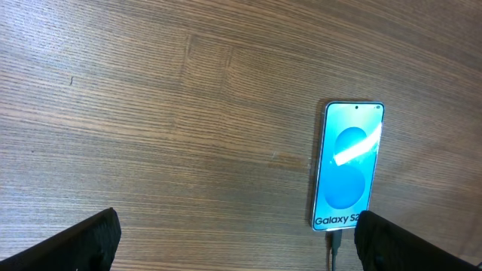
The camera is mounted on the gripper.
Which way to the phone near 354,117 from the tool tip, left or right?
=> right
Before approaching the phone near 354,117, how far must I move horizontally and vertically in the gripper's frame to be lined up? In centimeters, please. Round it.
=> 12 cm right, then 2 cm down
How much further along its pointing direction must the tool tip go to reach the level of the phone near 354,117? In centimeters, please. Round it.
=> 16 cm
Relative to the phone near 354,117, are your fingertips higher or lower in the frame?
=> lower
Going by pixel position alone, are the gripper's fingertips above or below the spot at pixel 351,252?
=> above
